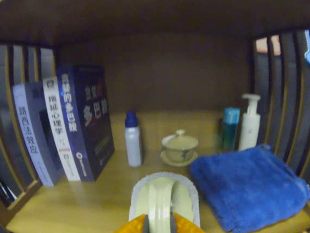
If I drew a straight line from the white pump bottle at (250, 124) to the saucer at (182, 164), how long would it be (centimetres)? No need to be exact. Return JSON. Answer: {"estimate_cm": 20}
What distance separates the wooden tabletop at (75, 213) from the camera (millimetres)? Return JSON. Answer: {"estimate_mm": 231}
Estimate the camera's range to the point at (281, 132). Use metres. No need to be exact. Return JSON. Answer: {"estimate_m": 0.31}
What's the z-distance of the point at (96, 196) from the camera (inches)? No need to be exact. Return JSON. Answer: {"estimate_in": 11}
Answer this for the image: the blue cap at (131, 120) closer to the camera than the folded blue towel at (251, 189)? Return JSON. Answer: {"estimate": false}
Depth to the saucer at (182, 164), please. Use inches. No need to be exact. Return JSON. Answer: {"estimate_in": 14}
